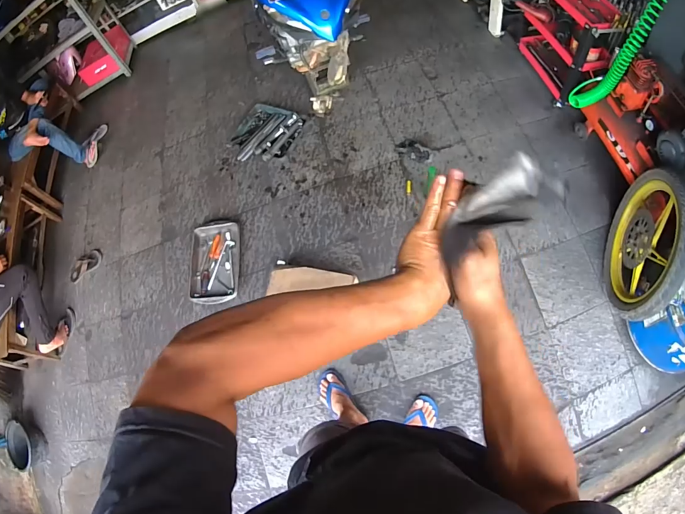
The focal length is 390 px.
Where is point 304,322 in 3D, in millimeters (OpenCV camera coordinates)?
(-33, 56, 327)

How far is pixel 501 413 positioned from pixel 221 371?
29.0cm

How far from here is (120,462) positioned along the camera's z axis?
0.657 ft

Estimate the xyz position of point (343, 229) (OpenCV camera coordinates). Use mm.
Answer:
(3, -108, 1554)

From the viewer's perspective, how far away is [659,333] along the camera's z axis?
1.004 m

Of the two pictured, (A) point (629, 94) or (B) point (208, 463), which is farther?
(A) point (629, 94)

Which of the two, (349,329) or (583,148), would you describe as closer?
(349,329)

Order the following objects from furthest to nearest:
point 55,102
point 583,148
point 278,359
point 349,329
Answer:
point 55,102
point 583,148
point 349,329
point 278,359

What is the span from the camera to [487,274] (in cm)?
40.2

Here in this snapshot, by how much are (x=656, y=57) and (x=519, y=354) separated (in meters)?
1.576

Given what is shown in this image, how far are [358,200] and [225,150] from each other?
0.726 m

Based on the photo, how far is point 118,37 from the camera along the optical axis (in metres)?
2.094

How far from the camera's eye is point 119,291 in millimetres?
1678

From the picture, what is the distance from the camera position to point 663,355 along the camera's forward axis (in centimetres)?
99.5

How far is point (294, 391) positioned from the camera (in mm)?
1383

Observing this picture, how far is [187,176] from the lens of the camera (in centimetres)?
179.1

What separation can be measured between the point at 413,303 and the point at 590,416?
1229mm

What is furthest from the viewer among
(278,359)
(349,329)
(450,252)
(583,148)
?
(583,148)

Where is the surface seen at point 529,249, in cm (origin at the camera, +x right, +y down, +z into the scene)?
(72.6, -2.3, 138.7)

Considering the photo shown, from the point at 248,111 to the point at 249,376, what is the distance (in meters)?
1.806

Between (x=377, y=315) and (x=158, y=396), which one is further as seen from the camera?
(x=377, y=315)

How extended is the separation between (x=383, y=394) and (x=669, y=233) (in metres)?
1.123

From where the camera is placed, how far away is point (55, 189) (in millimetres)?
1884
